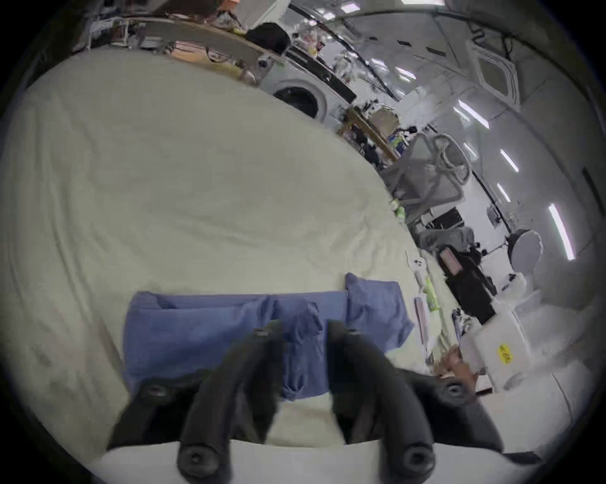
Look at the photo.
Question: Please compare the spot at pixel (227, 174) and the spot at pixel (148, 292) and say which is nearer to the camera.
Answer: the spot at pixel (148, 292)

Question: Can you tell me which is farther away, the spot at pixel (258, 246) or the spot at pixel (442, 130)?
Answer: the spot at pixel (442, 130)

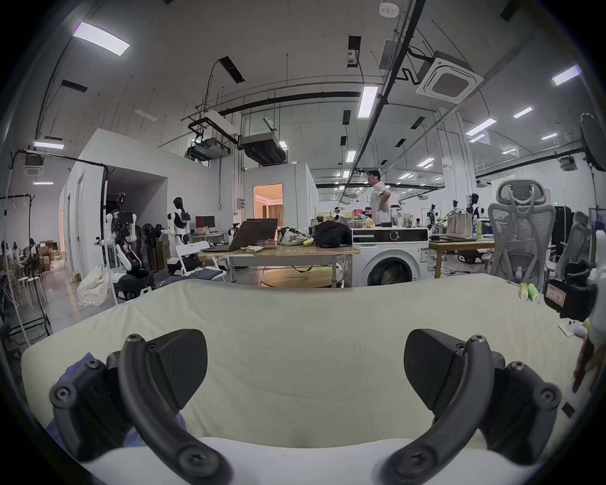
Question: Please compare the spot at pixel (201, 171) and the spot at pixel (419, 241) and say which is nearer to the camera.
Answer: the spot at pixel (419, 241)

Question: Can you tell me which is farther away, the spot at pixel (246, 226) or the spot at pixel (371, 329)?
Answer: the spot at pixel (246, 226)

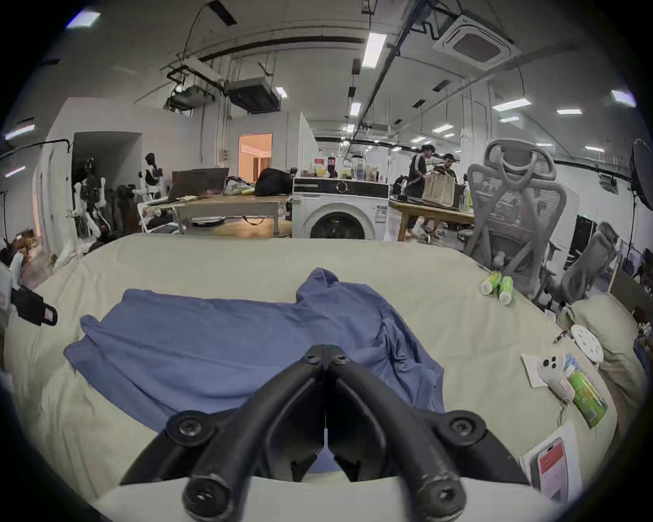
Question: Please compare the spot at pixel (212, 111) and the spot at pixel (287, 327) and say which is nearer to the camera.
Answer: the spot at pixel (287, 327)

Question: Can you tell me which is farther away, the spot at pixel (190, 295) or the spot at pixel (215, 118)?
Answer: the spot at pixel (215, 118)

